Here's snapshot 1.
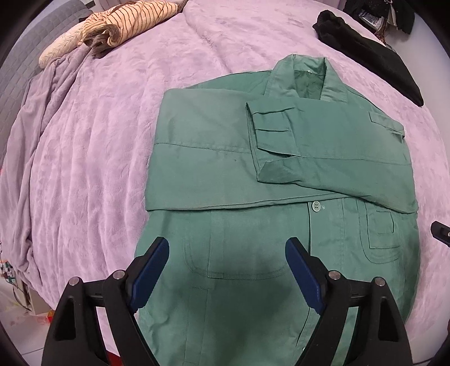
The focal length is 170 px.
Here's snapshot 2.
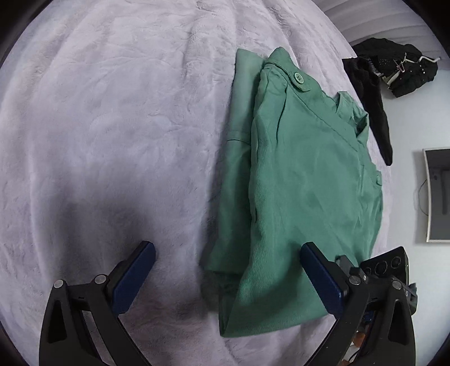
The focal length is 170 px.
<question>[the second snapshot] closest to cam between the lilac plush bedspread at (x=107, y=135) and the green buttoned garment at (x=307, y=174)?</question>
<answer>the lilac plush bedspread</answer>
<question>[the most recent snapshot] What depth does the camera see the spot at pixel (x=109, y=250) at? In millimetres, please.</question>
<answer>102mm</answer>
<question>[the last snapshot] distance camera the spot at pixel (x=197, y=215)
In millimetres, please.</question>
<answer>140mm</answer>
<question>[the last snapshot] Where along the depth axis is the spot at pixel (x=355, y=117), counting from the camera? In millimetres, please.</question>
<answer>291mm</answer>
